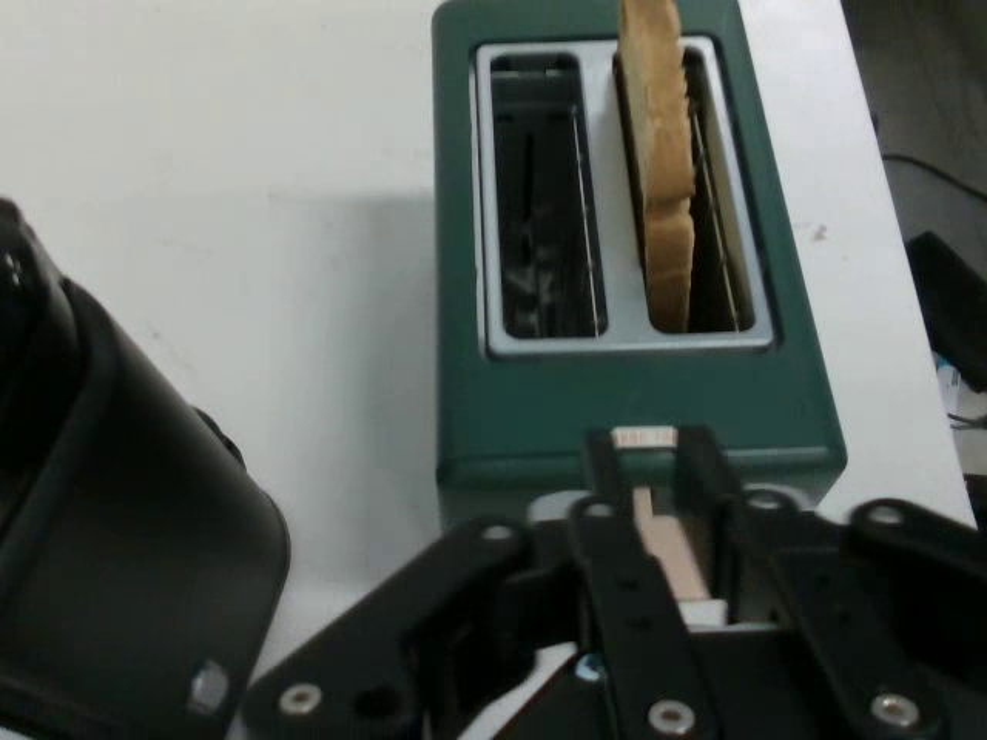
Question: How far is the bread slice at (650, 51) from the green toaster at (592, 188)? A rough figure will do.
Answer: 2 inches.

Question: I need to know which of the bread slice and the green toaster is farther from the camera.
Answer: The green toaster.

